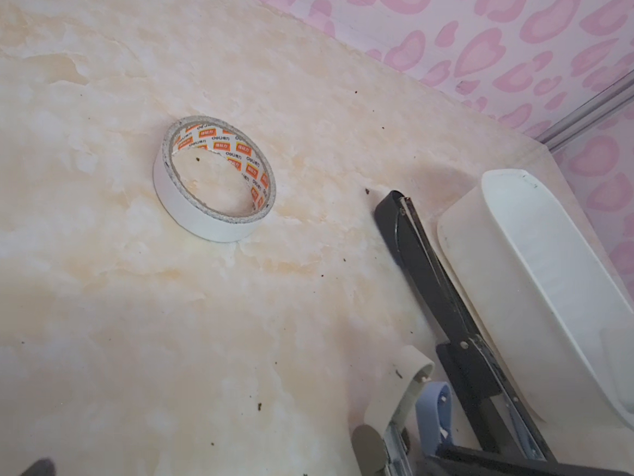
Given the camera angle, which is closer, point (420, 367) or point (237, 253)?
point (420, 367)

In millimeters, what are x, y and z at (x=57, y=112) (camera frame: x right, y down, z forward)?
(-179, -83, 227)

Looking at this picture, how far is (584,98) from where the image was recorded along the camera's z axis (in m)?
0.829

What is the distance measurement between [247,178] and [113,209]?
0.384 feet

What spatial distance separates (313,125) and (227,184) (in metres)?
0.149

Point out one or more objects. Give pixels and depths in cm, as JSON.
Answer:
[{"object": "white stapler", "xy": [394, 398], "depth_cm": 23.0}]

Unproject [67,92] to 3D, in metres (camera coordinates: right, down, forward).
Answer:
(-0.180, -0.100, 0.240)

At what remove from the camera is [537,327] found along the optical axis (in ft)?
1.216

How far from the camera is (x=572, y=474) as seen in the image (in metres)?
0.190

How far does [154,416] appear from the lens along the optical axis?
0.178m

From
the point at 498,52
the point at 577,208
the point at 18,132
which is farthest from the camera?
the point at 577,208

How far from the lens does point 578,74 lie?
0.773 metres

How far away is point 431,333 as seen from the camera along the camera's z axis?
359 millimetres

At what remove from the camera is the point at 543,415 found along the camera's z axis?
1.264 feet

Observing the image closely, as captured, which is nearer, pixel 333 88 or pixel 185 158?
pixel 185 158

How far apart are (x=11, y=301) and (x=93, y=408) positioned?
69 mm

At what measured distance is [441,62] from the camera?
26.54 inches

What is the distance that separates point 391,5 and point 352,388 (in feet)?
1.658
